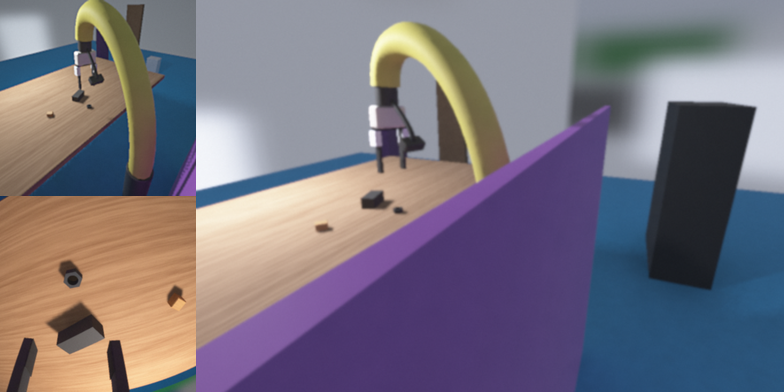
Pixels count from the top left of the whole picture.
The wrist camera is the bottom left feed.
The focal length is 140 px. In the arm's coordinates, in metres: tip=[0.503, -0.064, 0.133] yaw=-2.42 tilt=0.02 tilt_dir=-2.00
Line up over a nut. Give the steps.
Nut: pixel (73, 282)
Where the gripper would land: (75, 279)
Offset right in the image ≈ -0.003 m
Offset up in the image ≈ -0.003 m
Image right, in the arm's axes = (cos(yaw), sin(yaw)) = (cos(-2.42), sin(-2.42)) = (-0.751, -0.661)
Image up, in the arm's axes = (-sin(yaw), cos(yaw)) = (0.661, -0.751)
Move = offset right * image right + offset up * image up = -0.003 * (-0.751, -0.661) + (-0.003) * (0.661, -0.751) = (0.000, 0.004) m
Goal = tip + move = (0.503, -0.064) + (0.000, 0.004) = (0.503, -0.060) m
Length of the move = sqrt(0.000^2 + 0.004^2) = 0.004 m
Already lined up (within 0.02 m)? 0.004 < 0.02, so yes
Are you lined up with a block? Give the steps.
Block: pixel (80, 335)
Where the gripper would land: (75, 279)
Offset right in the image ≈ 0.009 m
Offset up in the image ≈ -0.093 m
Image right, in the arm's axes = (cos(yaw), sin(yaw)) = (cos(-2.42), sin(-2.42)) = (-0.751, -0.661)
Image up, in the arm's axes = (-sin(yaw), cos(yaw)) = (0.661, -0.751)
Move = offset right * image right + offset up * image up = 0.009 * (-0.751, -0.661) + (-0.093) * (0.661, -0.751) = (-0.068, 0.064) m
Goal = tip + move = (0.503, -0.064) + (-0.068, 0.064) = (0.435, 0.000) m
Length of the move = sqrt((-0.068)^2 + 0.064^2) = 0.093 m
Lined up (within 0.02 m)? 0.093 >= 0.02, so no
